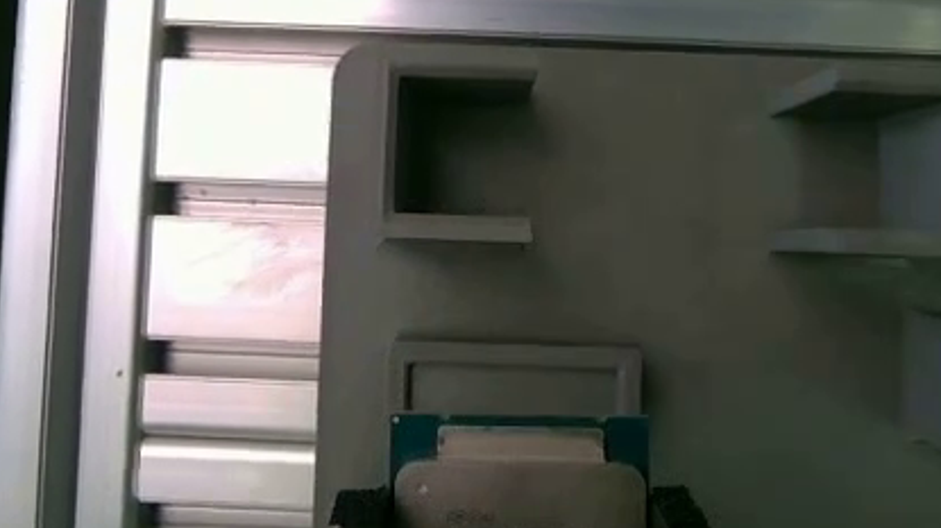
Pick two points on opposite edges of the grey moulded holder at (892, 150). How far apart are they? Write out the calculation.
Actual size ≈ 3.7 cm
Edge pixels: (883, 75), (883, 254)
Size in the image = 254 − 75 = 179 px
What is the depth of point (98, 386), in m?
0.224
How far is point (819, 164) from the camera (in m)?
0.220
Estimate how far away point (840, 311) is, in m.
0.218
